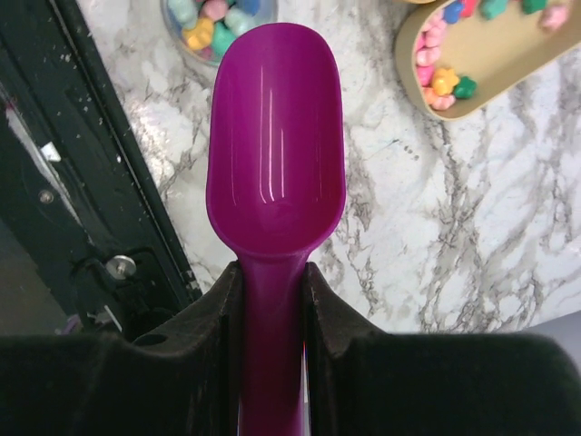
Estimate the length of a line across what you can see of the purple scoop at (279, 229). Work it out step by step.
Real size ≈ 4.6 cm
Edge pixels: (214, 229), (333, 229)
Apparent size = 333 - 214 = 119 px
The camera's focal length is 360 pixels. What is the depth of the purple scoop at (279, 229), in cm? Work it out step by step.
Distance from the camera = focal length * real size / apparent size = 360 * 4.6 / 119 = 13.9 cm
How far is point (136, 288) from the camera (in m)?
0.392
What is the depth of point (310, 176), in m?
0.155
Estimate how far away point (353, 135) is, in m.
0.366
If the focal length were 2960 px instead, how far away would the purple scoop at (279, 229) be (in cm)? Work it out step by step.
Distance from the camera = focal length * real size / apparent size = 2960 * 4.6 / 119 = 114.4 cm
